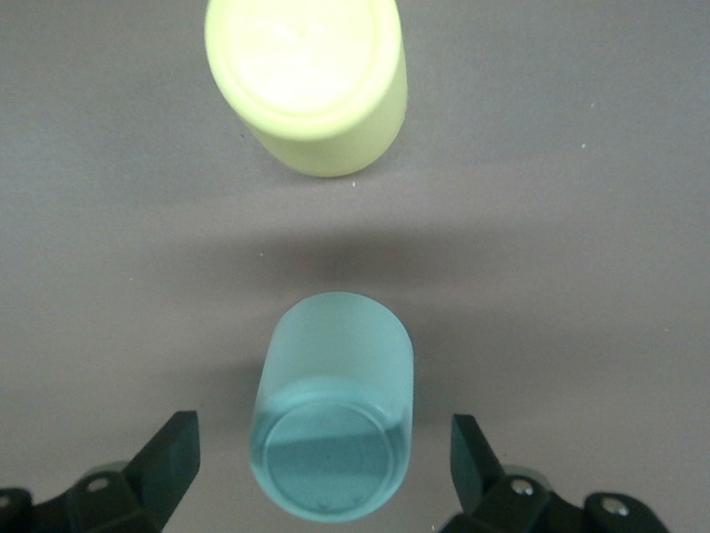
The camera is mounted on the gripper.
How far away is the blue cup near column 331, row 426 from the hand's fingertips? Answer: around 0.023 meters
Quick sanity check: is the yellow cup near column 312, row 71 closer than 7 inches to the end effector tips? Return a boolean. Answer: true
